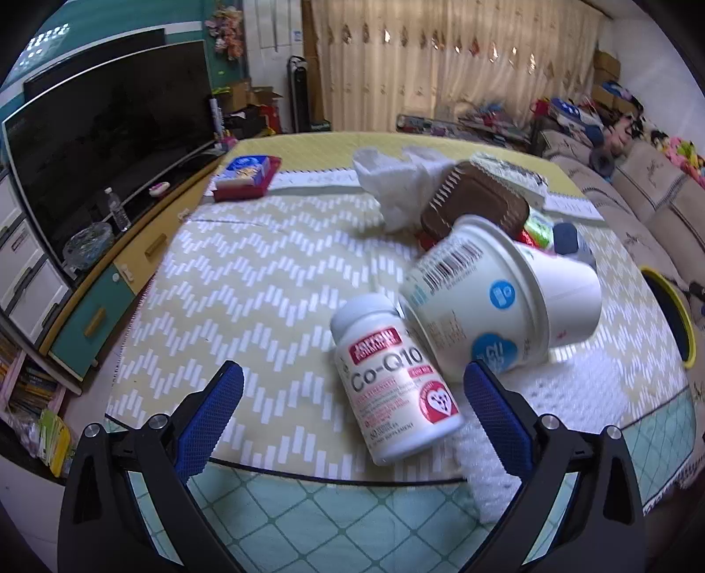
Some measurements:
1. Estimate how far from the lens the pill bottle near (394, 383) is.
4.3 inches
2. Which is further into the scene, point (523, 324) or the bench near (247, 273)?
the bench near (247, 273)
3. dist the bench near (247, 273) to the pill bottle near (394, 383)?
6.3 inches
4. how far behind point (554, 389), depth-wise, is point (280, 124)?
74.5 inches
